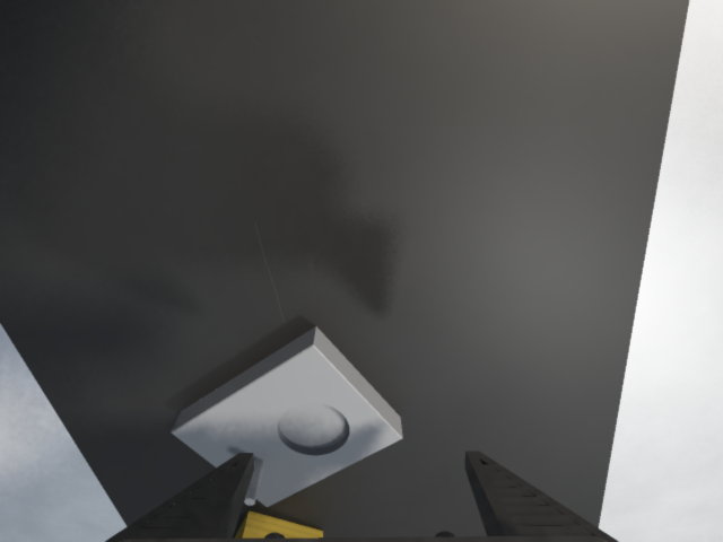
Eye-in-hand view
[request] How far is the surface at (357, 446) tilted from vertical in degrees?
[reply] roughly 90°
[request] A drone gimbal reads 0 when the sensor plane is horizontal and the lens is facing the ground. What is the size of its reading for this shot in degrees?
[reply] roughly 27°
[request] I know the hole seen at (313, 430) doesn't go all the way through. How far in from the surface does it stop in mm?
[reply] roughly 4 millimeters
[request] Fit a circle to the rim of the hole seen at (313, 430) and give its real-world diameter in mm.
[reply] roughly 32 millimeters
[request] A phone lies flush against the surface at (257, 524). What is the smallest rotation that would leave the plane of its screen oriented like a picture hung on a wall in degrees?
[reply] roughly 0°
